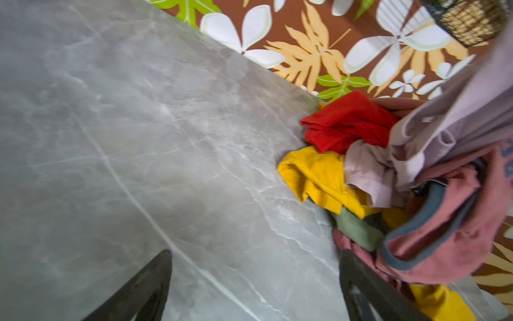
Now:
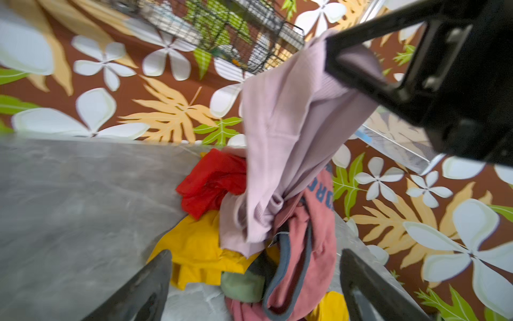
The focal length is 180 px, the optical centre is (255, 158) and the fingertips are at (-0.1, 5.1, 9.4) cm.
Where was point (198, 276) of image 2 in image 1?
[317, 198]
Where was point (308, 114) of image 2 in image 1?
out of view
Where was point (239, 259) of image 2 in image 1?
[361, 203]
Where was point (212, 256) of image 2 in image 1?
[336, 187]
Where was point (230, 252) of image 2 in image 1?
[353, 193]
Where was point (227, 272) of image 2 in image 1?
[346, 209]
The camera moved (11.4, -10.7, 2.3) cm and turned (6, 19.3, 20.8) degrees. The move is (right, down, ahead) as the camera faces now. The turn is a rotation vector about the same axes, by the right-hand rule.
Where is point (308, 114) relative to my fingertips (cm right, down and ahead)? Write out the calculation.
Match in image 1: out of view, so can't triangulate
Estimated depth ≈ 14.9 cm
Right of the camera = (x − centre x) × depth / focal length = (308 − 255) × 14.9 / 180 = 4.4 cm
Down from the camera = (y − centre y) × depth / focal length = (114 − 158) × 14.9 / 180 = -3.6 cm
Offset = (right, down, depth) − fingertips = (4.4, -3.6, 14.9) − (-0.1, 5.1, 9.4) = (4.5, -8.7, 5.5) cm
Is that point where the fingertips would close? no
